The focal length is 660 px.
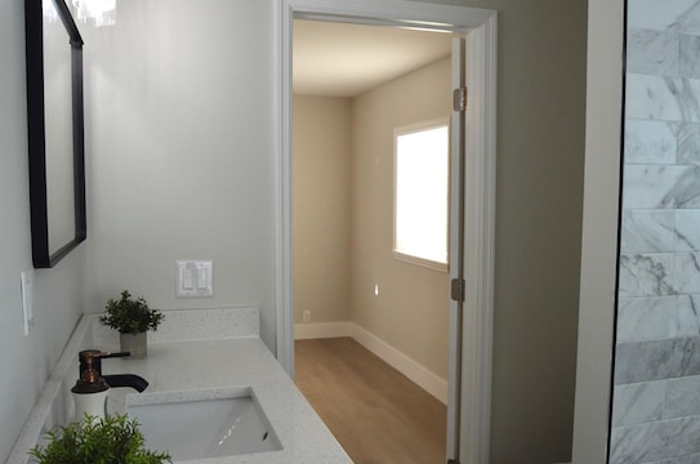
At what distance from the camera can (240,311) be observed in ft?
7.71

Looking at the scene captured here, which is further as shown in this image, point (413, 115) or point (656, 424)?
point (413, 115)

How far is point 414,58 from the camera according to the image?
5028 mm

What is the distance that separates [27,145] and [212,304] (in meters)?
1.25

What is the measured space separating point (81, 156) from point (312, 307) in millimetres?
5033

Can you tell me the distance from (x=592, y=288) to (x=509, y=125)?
98 centimetres

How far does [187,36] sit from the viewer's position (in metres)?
2.28

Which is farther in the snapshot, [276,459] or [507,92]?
[507,92]

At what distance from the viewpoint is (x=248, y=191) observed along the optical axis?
2.37 metres

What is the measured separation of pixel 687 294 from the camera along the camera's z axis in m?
1.93

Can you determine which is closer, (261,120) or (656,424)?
(656,424)

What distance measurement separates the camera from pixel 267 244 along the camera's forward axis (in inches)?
94.6

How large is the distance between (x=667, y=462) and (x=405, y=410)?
2800mm

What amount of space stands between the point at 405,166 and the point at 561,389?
3156mm

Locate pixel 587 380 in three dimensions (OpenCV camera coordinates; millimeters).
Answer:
(694, 435, 1915)

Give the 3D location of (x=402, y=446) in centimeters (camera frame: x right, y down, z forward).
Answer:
(32, 128, 392)

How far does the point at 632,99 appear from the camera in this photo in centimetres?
182

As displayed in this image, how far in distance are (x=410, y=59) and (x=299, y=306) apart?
292 centimetres

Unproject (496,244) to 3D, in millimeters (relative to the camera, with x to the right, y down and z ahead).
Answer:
(601, 50, 2681)

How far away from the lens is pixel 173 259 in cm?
231

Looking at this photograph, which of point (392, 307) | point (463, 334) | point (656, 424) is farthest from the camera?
point (392, 307)

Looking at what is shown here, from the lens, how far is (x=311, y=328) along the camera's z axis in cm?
686

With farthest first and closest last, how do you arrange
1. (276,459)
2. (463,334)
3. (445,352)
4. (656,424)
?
(445,352)
(463,334)
(656,424)
(276,459)
